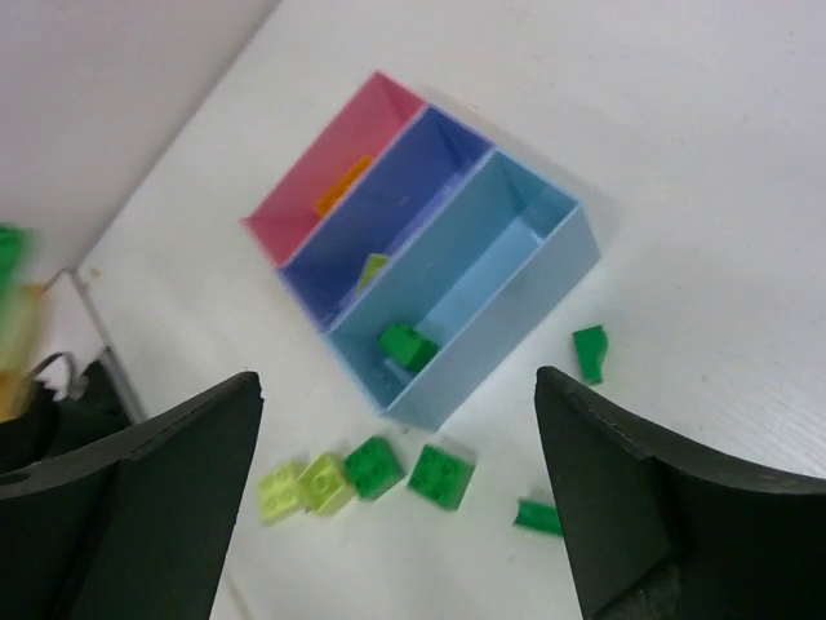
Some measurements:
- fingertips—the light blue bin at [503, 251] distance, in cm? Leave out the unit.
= 24.4
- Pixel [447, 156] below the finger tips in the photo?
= no
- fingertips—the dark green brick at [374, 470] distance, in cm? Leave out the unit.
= 21.5
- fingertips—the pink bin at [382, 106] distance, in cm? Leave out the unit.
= 33.9
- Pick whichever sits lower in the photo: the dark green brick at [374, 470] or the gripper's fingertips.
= the dark green brick at [374, 470]
